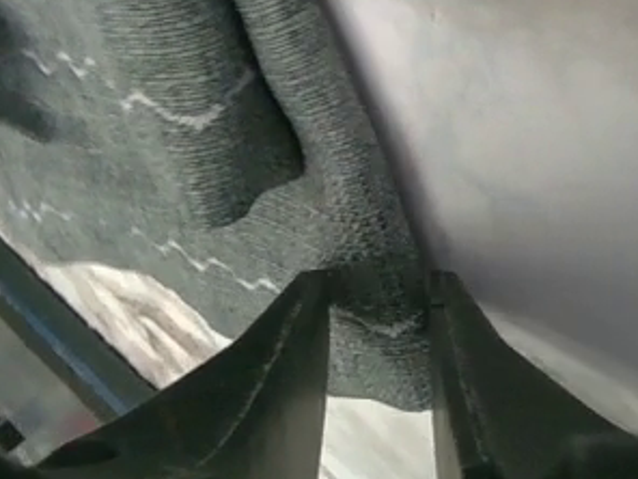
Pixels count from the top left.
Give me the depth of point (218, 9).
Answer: 13.2 centimetres
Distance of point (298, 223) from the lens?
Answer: 15.8 centimetres
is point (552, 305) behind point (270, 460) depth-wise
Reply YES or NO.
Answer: YES
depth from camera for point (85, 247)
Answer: 28.2 centimetres
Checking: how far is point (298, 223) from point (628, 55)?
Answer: 7.7 centimetres
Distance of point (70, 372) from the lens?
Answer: 48.9 centimetres
